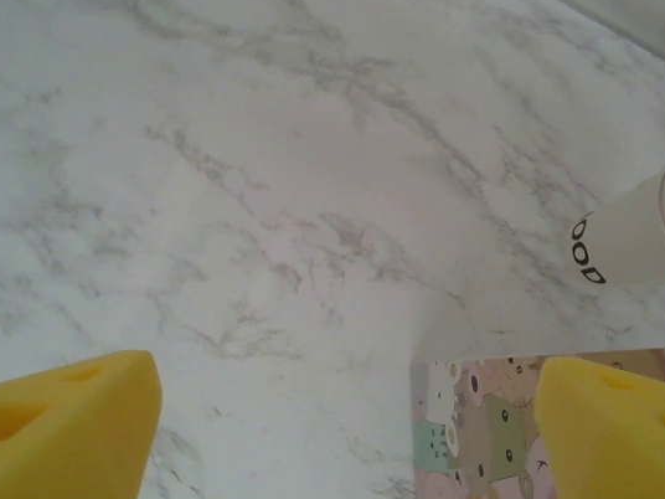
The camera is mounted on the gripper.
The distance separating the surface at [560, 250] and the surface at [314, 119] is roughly 9.3 in.
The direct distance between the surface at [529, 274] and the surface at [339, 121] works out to 7.9 in.
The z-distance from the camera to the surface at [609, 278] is 14.5 in.
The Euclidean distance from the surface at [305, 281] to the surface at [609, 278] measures 9.3 in.
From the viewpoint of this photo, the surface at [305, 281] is 13.8 in away.
